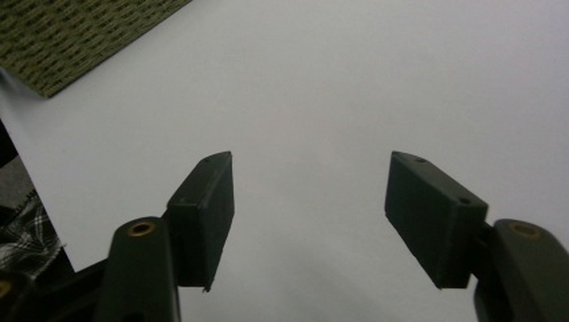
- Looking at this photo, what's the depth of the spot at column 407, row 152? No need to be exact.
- 22 cm
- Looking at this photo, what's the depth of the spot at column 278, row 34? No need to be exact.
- 33 cm
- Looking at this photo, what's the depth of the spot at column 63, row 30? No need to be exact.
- 33 cm
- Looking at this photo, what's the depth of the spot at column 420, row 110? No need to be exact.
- 23 cm
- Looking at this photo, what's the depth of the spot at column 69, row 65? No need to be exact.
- 35 cm
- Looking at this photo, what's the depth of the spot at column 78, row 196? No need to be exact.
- 26 cm
